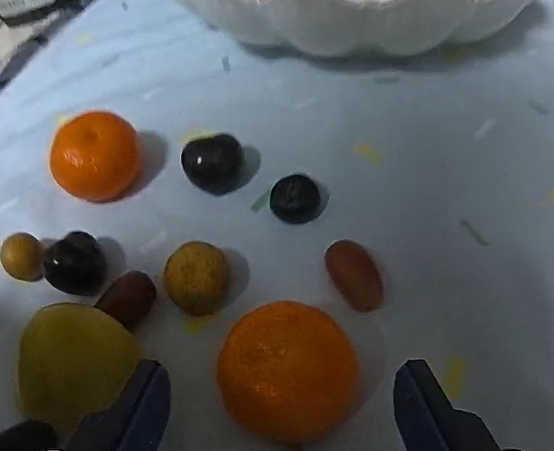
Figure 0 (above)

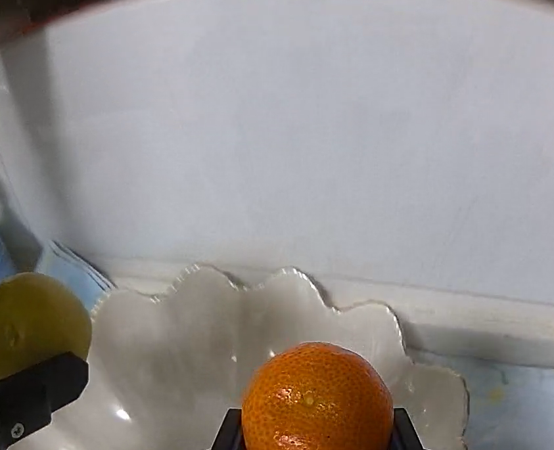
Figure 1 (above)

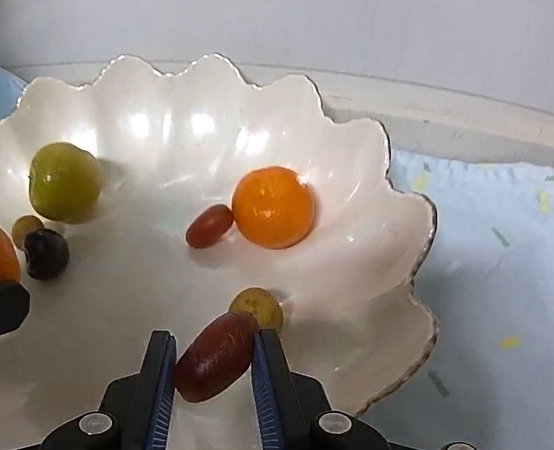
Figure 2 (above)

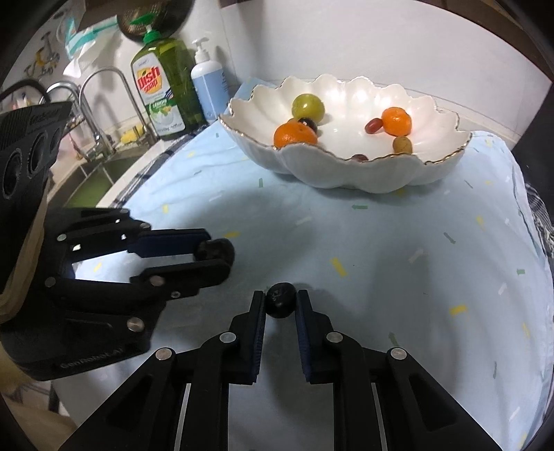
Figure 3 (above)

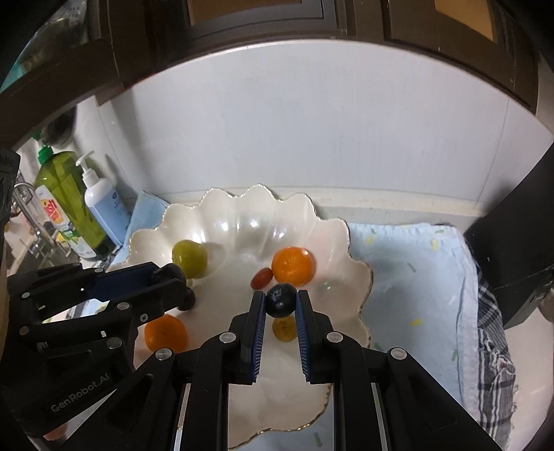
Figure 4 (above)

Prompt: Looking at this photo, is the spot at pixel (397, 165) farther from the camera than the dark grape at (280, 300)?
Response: Yes.

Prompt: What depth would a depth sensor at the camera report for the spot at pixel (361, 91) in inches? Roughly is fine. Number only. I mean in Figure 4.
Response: 7

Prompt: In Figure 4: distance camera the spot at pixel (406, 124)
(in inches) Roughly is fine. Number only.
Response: 7

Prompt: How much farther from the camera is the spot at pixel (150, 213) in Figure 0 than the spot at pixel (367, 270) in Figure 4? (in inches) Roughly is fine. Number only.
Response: 2

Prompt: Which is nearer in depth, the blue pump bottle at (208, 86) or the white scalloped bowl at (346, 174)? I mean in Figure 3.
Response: white scalloped bowl

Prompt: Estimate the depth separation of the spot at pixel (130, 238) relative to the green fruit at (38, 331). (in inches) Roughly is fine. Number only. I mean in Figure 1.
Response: 7

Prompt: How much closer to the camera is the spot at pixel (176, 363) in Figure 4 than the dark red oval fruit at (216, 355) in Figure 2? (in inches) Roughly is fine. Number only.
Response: 2

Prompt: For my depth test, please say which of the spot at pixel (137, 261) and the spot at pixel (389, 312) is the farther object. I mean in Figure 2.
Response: spot at pixel (137, 261)

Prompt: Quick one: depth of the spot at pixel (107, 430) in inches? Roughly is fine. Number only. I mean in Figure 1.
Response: 9

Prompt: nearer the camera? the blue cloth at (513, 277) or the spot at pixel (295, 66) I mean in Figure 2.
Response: blue cloth at (513, 277)

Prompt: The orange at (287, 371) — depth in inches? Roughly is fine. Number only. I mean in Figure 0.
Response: 5

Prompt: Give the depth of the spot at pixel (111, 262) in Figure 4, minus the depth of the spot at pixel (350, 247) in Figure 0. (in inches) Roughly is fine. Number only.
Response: 4

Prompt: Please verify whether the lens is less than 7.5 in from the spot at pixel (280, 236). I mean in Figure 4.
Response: No.

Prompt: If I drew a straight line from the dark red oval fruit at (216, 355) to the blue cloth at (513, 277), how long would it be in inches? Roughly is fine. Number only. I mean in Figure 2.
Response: 8

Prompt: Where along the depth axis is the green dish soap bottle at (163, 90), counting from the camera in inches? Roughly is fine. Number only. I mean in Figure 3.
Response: 11

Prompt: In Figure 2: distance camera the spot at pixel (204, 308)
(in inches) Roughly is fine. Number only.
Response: 8

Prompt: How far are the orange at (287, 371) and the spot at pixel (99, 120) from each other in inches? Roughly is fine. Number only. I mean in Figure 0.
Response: 6

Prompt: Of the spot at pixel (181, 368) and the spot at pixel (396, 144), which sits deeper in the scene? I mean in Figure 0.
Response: spot at pixel (396, 144)

